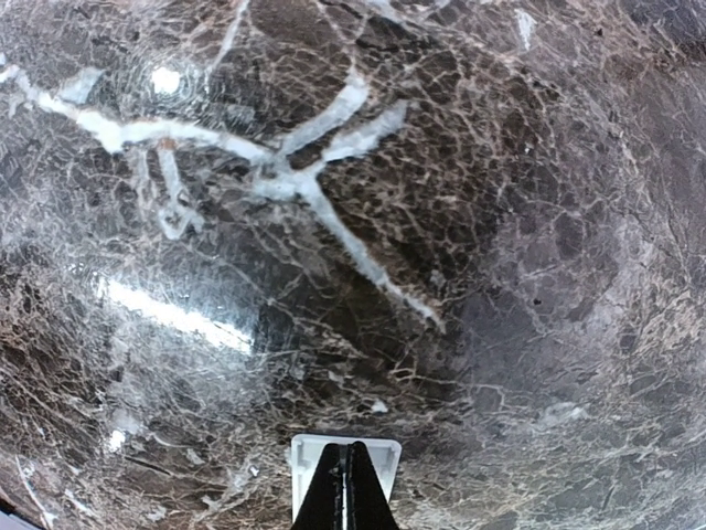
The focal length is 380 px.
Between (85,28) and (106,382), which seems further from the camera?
(106,382)

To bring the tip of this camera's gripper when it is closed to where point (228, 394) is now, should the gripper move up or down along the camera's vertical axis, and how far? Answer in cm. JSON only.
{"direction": "up", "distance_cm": 1.8}

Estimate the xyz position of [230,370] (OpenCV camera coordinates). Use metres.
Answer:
(-0.028, 0.026, 0.090)

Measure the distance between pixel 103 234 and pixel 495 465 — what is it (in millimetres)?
127

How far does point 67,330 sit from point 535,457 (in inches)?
5.76

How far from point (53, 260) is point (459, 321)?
0.107 meters

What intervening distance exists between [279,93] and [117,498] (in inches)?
6.05

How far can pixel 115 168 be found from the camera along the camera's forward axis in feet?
0.246

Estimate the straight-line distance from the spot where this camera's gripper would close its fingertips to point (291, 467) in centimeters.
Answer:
1.8

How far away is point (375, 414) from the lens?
0.092 m

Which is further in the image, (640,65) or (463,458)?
(463,458)

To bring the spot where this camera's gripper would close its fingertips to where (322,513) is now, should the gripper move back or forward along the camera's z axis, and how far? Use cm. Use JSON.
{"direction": "back", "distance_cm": 3.2}

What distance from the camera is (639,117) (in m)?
0.067

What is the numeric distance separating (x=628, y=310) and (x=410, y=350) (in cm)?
6.2

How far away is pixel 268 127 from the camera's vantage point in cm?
7.2

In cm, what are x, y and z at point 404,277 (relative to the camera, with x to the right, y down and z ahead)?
(1.3, 0.3, 8.1)

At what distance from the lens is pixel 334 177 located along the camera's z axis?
75 millimetres

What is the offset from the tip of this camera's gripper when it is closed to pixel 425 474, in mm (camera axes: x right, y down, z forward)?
(24, 10, 5)

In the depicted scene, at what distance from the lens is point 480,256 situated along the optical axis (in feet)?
0.260

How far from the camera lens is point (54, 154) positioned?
7.4 centimetres

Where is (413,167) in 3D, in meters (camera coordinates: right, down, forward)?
(0.014, -0.020, 0.074)

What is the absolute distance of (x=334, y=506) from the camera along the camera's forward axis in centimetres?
6.5

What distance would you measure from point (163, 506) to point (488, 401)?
119mm

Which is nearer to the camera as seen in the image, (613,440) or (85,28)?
(85,28)

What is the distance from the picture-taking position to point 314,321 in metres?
0.085
